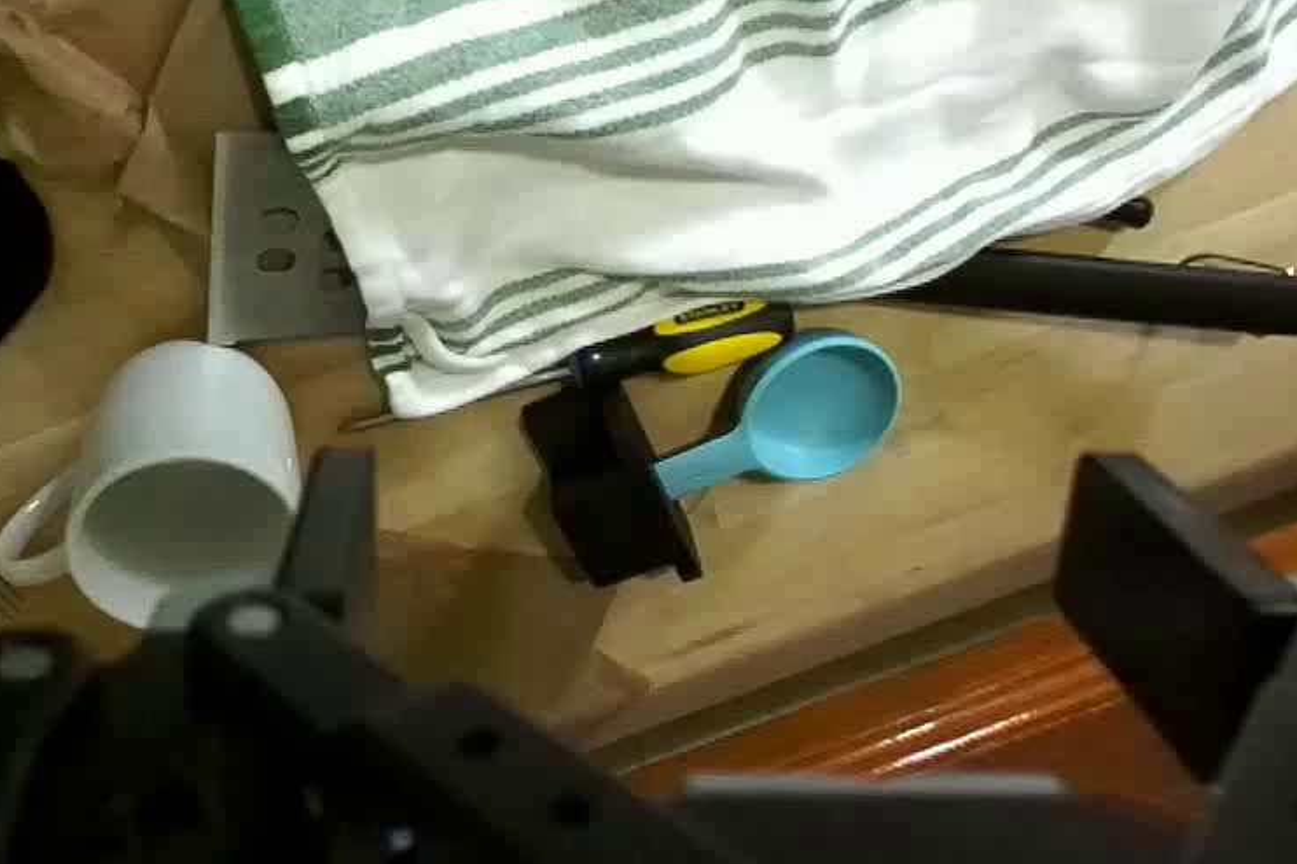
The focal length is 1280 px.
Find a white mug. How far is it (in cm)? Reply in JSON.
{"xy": [156, 532], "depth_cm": 47.8}
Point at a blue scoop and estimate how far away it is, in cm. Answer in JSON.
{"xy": [817, 410], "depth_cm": 57.0}
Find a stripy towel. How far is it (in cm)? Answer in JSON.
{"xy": [747, 13], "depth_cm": 47.6}
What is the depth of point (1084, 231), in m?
0.56
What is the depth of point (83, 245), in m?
0.49
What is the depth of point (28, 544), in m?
0.52
